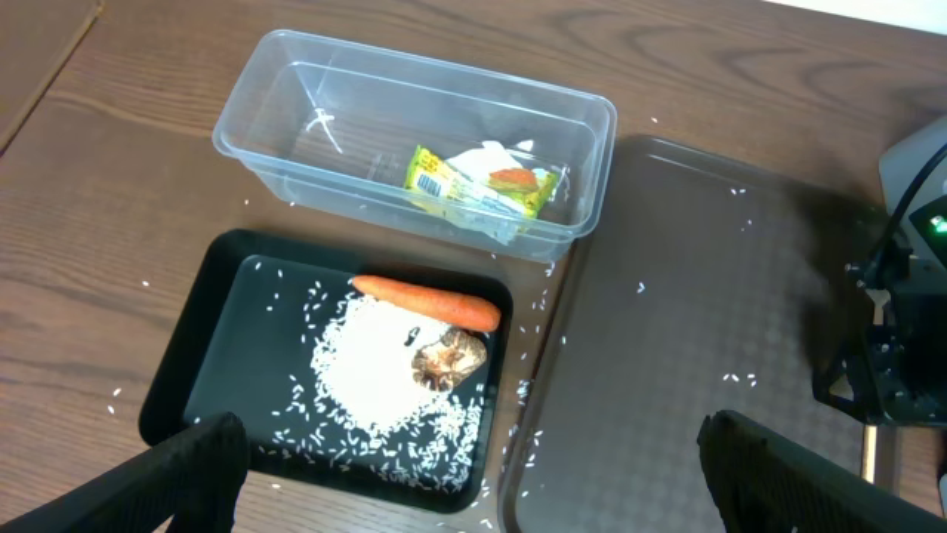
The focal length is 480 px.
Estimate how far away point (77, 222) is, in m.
0.466
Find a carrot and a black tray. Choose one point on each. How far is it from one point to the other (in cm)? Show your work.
Carrot: at (462, 310), depth ≈ 41.2 cm
Black tray: at (234, 354), depth ≈ 42.1 cm
Difference across the image ≈ 20.5 cm
Depth difference = 42.1 - 41.2 = 0.9 cm
Distance = √(difference across the image² + depth difference²) = √(20.5² + 0.9²) = 20.5 cm
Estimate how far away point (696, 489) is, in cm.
39.0
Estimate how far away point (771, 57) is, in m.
0.545
